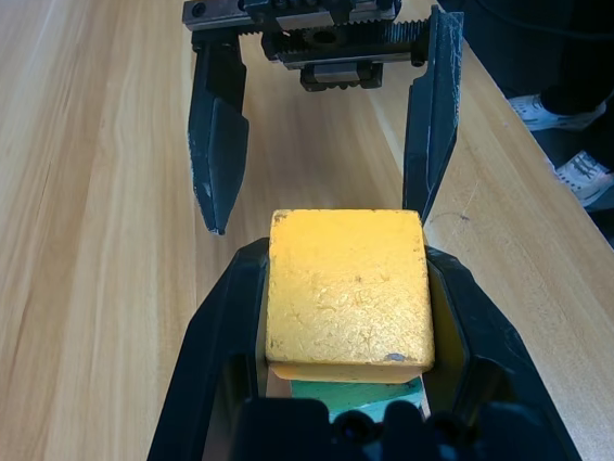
**Question:** Is the distance from the camera to point (119, 347) greater than the distance to point (39, 93)?
Options: No | Yes
**Answer:** No

**Question:** Along the viewing direction, how far away is point (578, 325)?
Options: 22 cm | 55 cm | 88 cm | 35 cm
**Answer:** 22 cm

**Question:** the depth at point (544, 328)?
Options: 22 cm | 34 cm
**Answer:** 22 cm

**Question:** Let me know the depth of point (233, 334).
Options: 13 cm | 3 cm | 5 cm | 8 cm
**Answer:** 8 cm

**Question:** distance camera point (356, 155)
Options: 15 cm | 8 cm | 4 cm | 31 cm
**Answer:** 31 cm

**Question:** What's the distance to point (179, 253) from the camera position?
Options: 41 cm | 28 cm
**Answer:** 28 cm

**Question:** How far do you reckon point (179, 253) is from point (39, 93)?
Options: 26 cm | 6 cm | 13 cm
**Answer:** 26 cm

